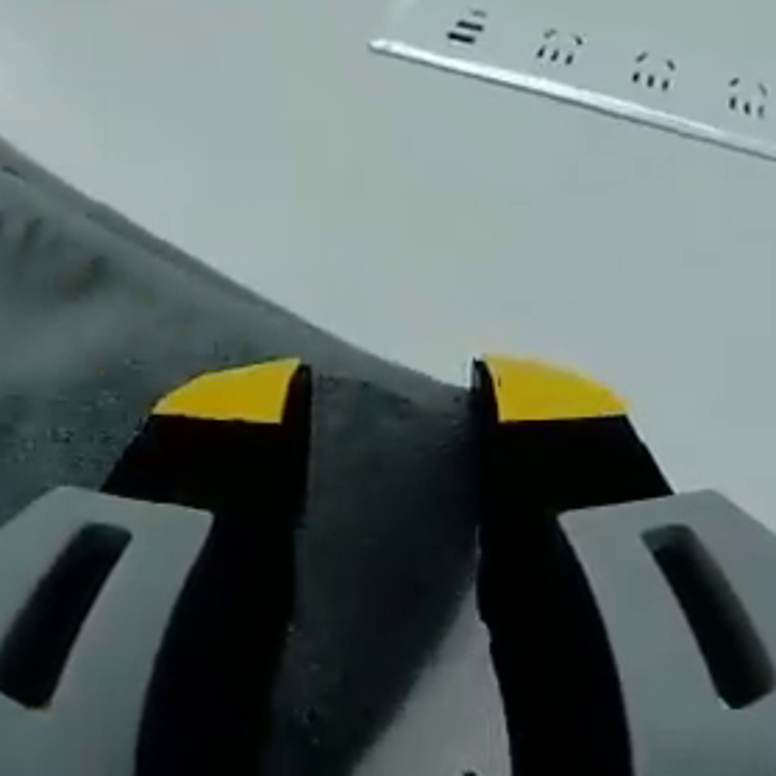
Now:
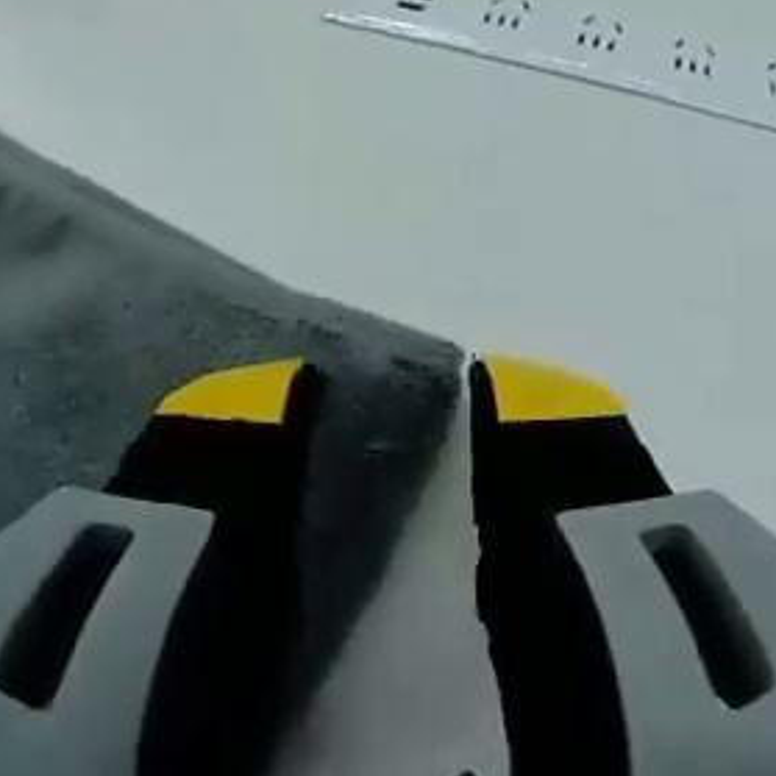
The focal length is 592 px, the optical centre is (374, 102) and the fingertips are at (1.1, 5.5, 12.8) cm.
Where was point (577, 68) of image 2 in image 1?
[613, 103]
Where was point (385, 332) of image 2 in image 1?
[412, 381]
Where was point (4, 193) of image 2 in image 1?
[36, 228]
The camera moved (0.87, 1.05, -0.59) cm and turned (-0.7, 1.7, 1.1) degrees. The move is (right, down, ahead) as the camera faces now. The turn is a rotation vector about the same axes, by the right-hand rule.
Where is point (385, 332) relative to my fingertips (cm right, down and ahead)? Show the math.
Same point in image 1: (412, 381)
Lens distortion: too large to triangulate
Estimated depth ≈ 13.7 cm
Right of the camera ≈ 0.3 cm
Down from the camera ≈ 5.6 cm
From the fingertips = (right, down, depth) - fingertips = (0.3, 5.6, 13.7) - (1.1, 5.5, 12.8) = (-0.8, 0.1, 0.9) cm
Between the fingers? maybe
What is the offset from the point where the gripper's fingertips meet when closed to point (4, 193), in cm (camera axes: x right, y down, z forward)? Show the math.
Same point in image 1: (36, 228)
Lens distortion: too large to triangulate
Estimated depth ≈ 20.1 cm
Right of the camera ≈ -14.8 cm
Down from the camera ≈ 3.6 cm
From the fingertips = (right, down, depth) - fingertips = (-14.8, 3.6, 20.1) - (1.1, 5.5, 12.8) = (-15.9, -1.9, 7.3) cm
Between the fingers? no
